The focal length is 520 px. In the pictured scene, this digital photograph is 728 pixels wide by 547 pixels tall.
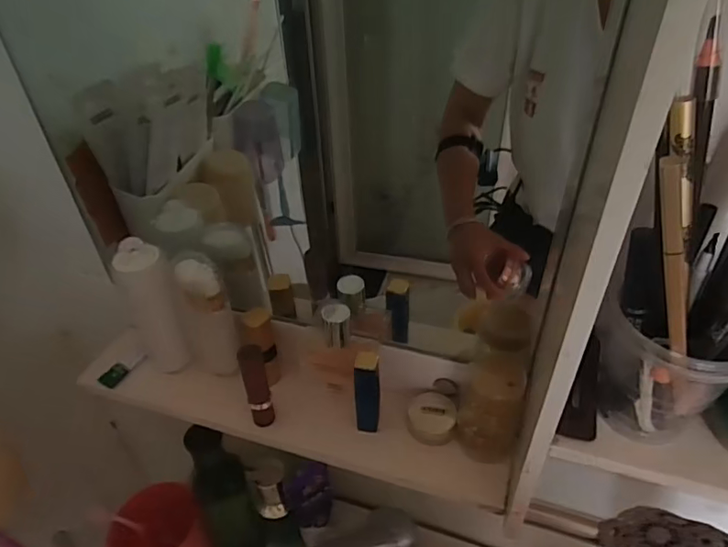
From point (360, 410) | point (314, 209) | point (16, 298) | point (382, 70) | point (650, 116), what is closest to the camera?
point (650, 116)

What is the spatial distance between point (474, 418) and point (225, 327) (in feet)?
0.721

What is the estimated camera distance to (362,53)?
1.692 meters

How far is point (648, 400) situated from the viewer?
267 millimetres

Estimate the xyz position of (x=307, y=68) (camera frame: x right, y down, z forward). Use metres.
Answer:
(-0.191, -0.696, 1.778)

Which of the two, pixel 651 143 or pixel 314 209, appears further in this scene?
pixel 314 209

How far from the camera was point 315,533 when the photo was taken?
561 mm

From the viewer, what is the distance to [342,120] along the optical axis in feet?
5.930

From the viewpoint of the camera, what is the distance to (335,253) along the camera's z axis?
2.143m

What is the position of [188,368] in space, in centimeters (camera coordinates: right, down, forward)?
(-16.8, 9.1, 50.1)

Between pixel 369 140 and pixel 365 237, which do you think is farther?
pixel 365 237

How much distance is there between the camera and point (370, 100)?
5.902 feet

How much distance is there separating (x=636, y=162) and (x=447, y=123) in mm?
736

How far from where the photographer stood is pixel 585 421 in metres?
0.300

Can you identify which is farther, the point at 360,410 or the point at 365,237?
the point at 365,237

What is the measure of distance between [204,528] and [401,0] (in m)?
1.553

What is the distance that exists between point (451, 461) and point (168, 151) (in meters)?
0.454

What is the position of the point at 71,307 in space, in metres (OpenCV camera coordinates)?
(-0.343, 0.040, 0.614)

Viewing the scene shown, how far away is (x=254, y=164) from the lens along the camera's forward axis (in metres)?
0.815

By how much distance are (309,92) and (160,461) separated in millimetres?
1369

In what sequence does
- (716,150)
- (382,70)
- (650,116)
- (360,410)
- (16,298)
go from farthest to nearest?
(382,70)
(16,298)
(360,410)
(716,150)
(650,116)

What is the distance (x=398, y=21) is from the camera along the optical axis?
1.652m

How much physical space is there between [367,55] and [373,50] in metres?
0.027
